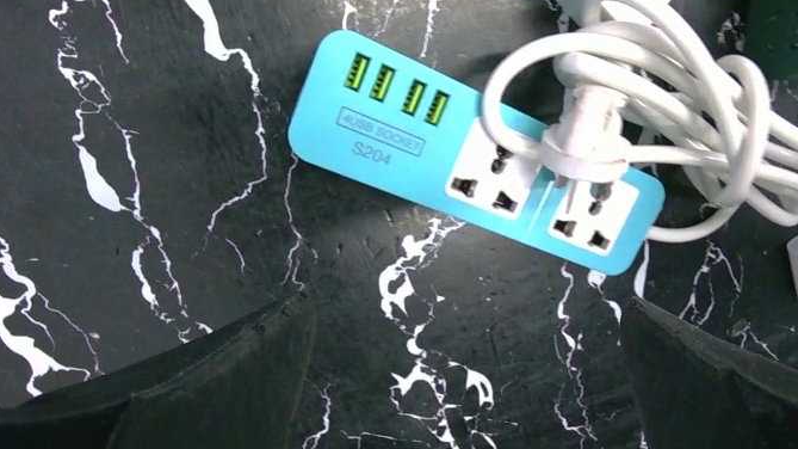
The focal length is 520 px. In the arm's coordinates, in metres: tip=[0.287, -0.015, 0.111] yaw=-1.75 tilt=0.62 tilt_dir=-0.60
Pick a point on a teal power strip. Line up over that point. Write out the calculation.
Teal power strip: pixel (474, 186)
Spot straight below the gripper: (409, 220)
Gap right in the picture: about 0.022 m
Gap up in the picture: about 0.019 m
Picture right, in the arm's axes = (cos(yaw), sin(yaw)) = (cos(-1.75), sin(-1.75)) = (-0.178, -0.984)
Picture up, in the arm's axes = (-sin(yaw), cos(yaw)) = (0.984, -0.178)
Move = gap right * picture right + gap up * picture up = 0.022 * (-0.178, -0.984) + 0.019 * (0.984, -0.178) = (0.015, -0.025) m
New position = tip + move = (0.287, -0.015) + (0.015, -0.025) = (0.302, -0.040) m
Length of the move = sqrt(0.015^2 + (-0.025)^2) = 0.029 m
Already lined up (within 0.02 m)? 0.029 >= 0.02, so no
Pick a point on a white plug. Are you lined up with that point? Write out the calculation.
White plug: pixel (583, 131)
Spot straight below the gripper: (409, 220)
Gap right in the picture: about 0.050 m
Gap up in the picture: about 0.045 m
Picture right, in the arm's axes = (cos(yaw), sin(yaw)) = (cos(-1.75), sin(-1.75)) = (-0.178, -0.984)
Picture up, in the arm's axes = (-sin(yaw), cos(yaw)) = (0.984, -0.178)
Move = gap right * picture right + gap up * picture up = 0.050 * (-0.178, -0.984) + 0.045 * (0.984, -0.178) = (0.035, -0.057) m
New position = tip + move = (0.287, -0.015) + (0.035, -0.057) = (0.322, -0.072) m
Length of the move = sqrt(0.035^2 + (-0.057)^2) = 0.067 m
Lined up (within 0.02 m)? 0.067 >= 0.02, so no
